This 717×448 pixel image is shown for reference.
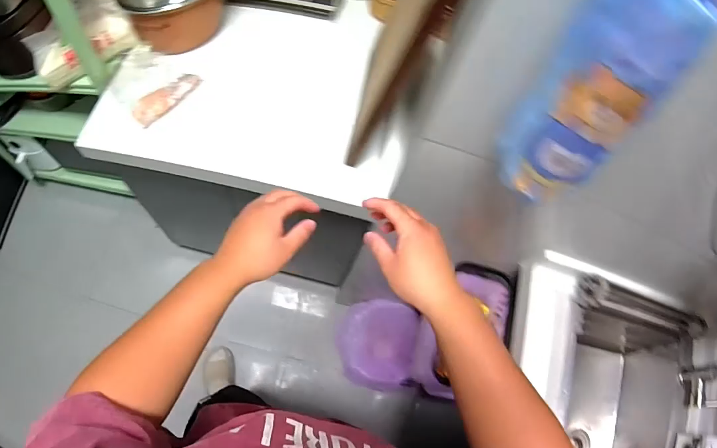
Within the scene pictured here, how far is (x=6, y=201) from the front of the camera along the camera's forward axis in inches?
46.23

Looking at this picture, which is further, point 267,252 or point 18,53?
point 18,53

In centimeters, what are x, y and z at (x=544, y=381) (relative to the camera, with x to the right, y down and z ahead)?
(33.2, 26.2, 62.7)

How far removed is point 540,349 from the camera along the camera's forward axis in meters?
0.65

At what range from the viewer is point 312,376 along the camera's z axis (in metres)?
1.36

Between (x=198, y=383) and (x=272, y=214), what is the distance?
3.450 ft

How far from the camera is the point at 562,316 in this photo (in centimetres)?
68.1

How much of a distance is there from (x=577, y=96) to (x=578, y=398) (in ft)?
2.83

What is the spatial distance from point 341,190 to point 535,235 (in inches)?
14.18

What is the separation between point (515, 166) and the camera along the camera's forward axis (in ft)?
1.17

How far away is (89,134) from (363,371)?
2.975 ft

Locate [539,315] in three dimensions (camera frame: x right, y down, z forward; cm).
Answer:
(32.5, 15.3, 66.7)

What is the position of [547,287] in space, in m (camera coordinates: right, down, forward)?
(0.343, 0.104, 0.681)

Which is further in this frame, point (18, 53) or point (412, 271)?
point (18, 53)

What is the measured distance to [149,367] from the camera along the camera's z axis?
30.6 cm

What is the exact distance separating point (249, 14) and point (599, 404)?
122.9cm

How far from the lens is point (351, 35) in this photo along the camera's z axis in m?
0.84

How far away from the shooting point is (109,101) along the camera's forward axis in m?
0.69

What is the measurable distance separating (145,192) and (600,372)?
4.036 ft

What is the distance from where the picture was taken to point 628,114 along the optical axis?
24.3 cm
